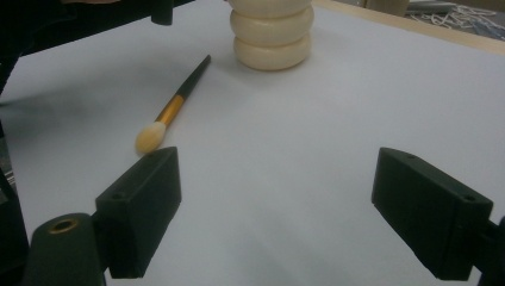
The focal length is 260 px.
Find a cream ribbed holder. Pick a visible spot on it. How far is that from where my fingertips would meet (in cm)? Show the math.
Where the fingertips would meet: at (272, 158), depth: about 11.2 cm
Cream ribbed holder: at (270, 23), depth: about 28.1 cm
Forward = object depth - fingertip depth = 28.1 - 11.2 = 16.9 cm
Right of the fingertips: about 1.2 cm
Down from the fingertips: about -13.7 cm
Total distance = sqrt(forward^2 + right^2 + down^2) = sqrt(16.9^2 + 1.2^2 + (-13.7)^2) = 21.8 cm
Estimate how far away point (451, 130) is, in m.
0.236
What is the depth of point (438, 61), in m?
0.316
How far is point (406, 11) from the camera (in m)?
1.864
